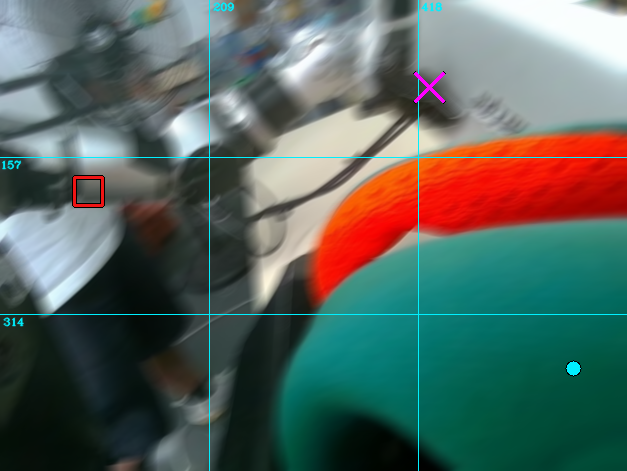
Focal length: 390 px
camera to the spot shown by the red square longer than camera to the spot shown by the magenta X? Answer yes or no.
Yes

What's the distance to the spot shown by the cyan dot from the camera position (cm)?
It's roughly 4 centimeters from the lens.

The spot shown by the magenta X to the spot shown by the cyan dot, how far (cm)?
~24 centimeters

